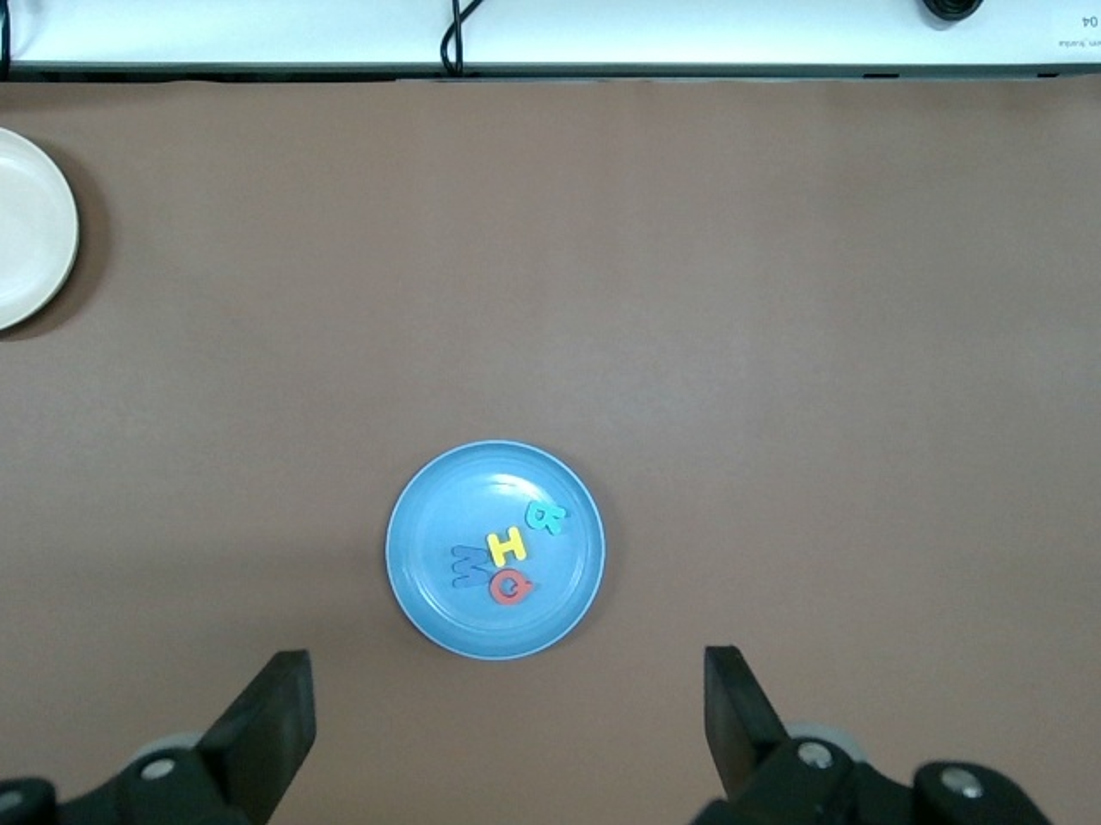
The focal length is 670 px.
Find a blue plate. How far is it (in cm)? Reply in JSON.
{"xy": [494, 540], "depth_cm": 61.7}
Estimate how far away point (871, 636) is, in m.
0.634
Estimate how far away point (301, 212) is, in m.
0.636
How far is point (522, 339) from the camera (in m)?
0.638
